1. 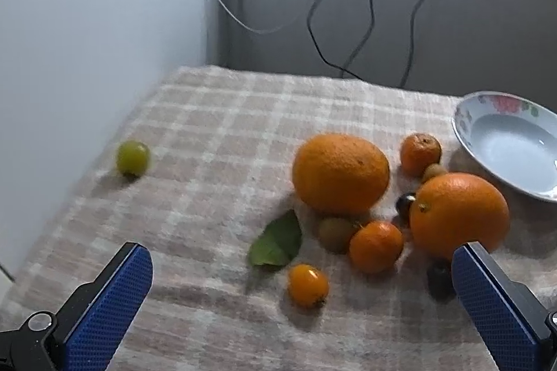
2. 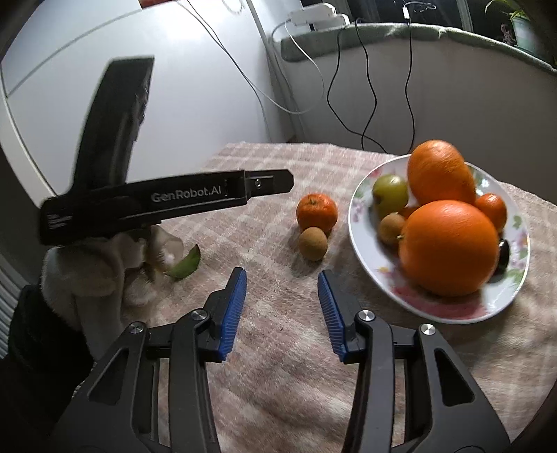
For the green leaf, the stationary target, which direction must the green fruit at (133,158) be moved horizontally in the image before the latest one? Right
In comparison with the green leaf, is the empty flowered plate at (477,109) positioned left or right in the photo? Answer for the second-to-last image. Right
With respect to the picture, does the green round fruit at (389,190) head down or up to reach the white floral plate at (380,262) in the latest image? Down
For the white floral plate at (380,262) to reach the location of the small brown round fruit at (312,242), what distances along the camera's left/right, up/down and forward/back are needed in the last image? Left by 1.8 inches; up by 0.4 inches; forward by 1.4 inches
